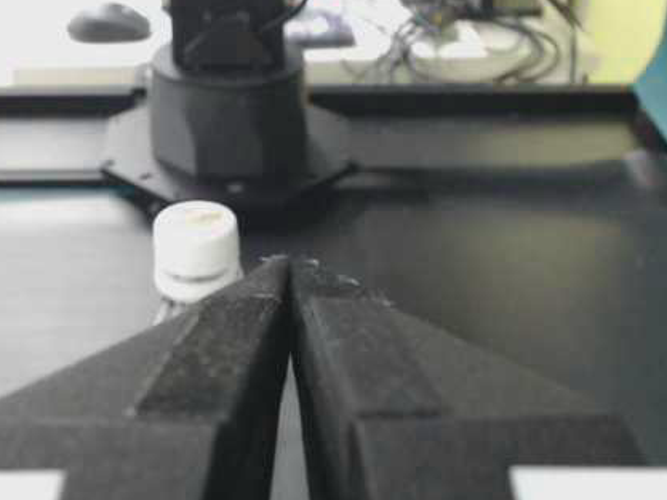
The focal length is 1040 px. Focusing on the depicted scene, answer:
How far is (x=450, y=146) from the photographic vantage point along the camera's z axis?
2.984ft

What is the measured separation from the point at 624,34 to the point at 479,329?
65.94 inches

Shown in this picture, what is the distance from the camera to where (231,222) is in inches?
14.80

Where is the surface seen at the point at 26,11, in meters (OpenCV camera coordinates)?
(-0.386, -0.300, 1.291)

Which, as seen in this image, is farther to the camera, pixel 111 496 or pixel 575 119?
pixel 575 119

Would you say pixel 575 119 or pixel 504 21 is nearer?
pixel 575 119

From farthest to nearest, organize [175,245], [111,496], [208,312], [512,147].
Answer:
[512,147] > [175,245] > [208,312] > [111,496]

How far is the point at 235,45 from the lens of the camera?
72.9cm

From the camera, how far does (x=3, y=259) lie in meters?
0.732

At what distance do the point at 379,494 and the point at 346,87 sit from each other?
0.908 metres

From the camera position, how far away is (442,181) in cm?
85.1

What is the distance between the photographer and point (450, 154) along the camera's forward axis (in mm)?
896

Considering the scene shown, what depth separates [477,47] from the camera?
46.94 inches

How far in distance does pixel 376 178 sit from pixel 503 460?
776 millimetres

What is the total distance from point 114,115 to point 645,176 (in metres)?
0.469

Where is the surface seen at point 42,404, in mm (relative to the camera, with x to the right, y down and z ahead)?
(-25, 13, 89)

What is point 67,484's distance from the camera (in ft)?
0.255

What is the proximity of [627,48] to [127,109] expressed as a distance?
1485 millimetres

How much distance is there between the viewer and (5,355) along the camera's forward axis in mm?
635

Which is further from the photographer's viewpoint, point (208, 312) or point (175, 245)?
point (175, 245)

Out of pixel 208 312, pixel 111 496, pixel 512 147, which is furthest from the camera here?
pixel 512 147

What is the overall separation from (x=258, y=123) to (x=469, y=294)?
19.8cm

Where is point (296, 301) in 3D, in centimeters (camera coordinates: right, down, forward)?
(-0.5, 0.7, 13.7)
